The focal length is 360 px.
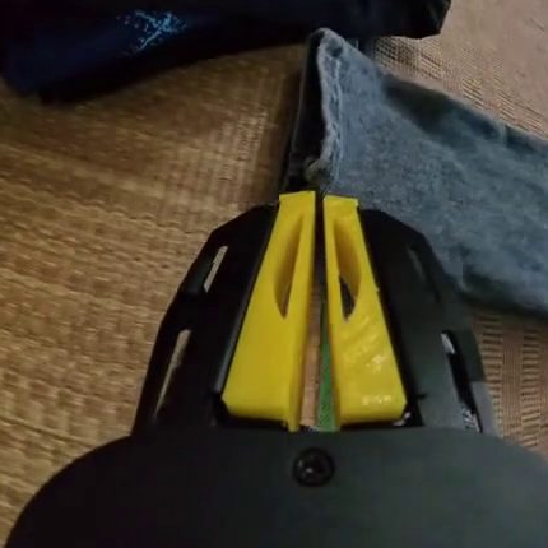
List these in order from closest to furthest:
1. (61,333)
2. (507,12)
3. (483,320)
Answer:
1. (61,333)
2. (483,320)
3. (507,12)

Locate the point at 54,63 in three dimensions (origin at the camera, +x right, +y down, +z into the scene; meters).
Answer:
(-0.138, -0.116, 0.170)

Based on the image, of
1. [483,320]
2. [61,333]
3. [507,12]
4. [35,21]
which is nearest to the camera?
[35,21]

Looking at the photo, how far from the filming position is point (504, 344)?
31.0 centimetres

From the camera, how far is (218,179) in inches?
9.46

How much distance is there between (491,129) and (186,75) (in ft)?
1.06

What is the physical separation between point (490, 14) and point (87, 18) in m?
0.62

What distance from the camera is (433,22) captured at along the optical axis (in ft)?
0.91

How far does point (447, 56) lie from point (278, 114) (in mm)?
274

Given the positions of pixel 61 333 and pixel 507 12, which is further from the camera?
pixel 507 12

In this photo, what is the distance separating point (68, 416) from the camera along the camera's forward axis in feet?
0.62

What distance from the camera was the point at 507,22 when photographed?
44.1cm

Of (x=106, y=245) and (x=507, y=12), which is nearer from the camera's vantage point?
(x=106, y=245)

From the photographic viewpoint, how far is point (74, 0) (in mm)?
137

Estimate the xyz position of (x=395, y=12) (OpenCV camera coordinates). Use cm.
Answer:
(11.0, -24.3, 26.0)

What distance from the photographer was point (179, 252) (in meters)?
0.23

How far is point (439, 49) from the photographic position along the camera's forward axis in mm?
351

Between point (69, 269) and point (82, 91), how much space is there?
0.12 m

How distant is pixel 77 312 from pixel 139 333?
39mm

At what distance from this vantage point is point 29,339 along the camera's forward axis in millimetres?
189

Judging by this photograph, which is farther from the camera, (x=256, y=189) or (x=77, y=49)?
(x=256, y=189)

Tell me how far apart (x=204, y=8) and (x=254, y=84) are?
0.08m

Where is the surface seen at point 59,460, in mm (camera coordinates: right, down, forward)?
(-127, 115, 182)
